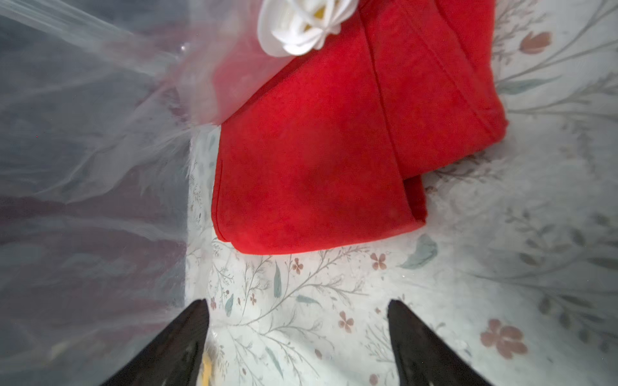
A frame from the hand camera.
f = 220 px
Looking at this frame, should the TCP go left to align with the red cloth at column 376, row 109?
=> No.
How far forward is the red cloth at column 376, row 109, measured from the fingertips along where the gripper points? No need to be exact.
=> 0.08 m along the approach axis.
